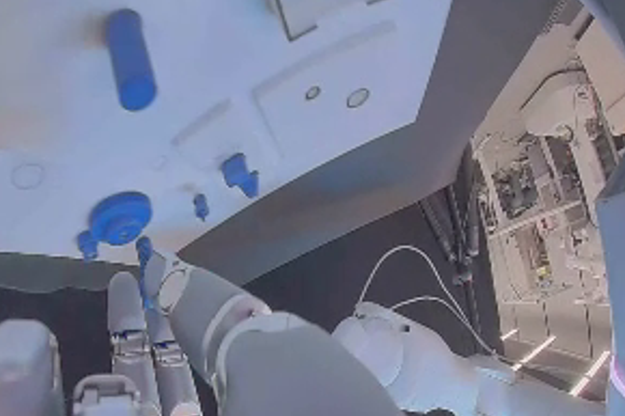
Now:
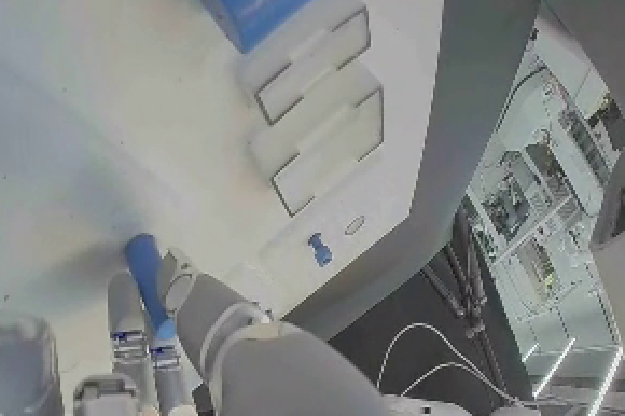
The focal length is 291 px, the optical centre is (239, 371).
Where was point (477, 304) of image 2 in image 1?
[468, 254]
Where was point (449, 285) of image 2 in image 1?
[444, 227]
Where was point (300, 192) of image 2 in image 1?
[302, 17]
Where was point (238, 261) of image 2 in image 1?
[228, 93]
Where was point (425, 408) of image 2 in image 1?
[405, 325]
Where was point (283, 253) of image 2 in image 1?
[278, 98]
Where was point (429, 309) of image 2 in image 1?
[422, 240]
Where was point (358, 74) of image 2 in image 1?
out of view
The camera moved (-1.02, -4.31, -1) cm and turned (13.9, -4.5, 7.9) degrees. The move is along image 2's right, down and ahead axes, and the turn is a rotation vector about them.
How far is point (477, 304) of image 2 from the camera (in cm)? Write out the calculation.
Same point in image 1: (468, 254)
Lens distortion: too large to triangulate
Estimated depth ≈ 59.3 cm
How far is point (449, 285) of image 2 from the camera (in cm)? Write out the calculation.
Same point in image 1: (444, 227)
Lens distortion: too large to triangulate
Estimated depth ≈ 65.9 cm
